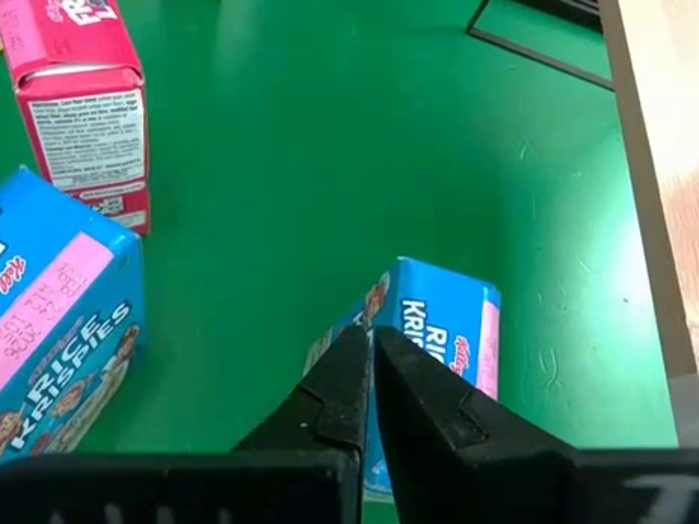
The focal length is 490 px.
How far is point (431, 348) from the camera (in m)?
0.157
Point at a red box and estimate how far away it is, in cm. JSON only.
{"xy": [70, 52], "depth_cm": 16.0}
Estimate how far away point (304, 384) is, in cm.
7.7
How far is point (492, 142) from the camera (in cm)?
39.1
